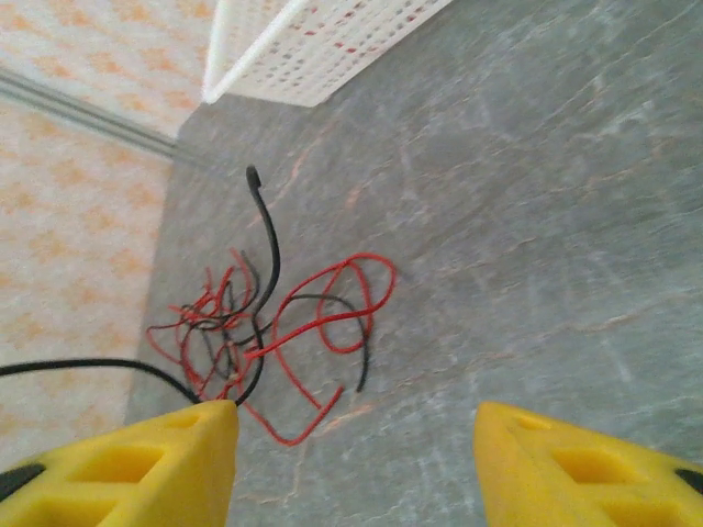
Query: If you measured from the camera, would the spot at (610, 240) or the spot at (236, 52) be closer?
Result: The spot at (610, 240)
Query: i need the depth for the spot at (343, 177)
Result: 38.1 centimetres
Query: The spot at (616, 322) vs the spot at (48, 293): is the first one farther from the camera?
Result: No
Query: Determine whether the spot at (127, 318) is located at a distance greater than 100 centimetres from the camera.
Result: No
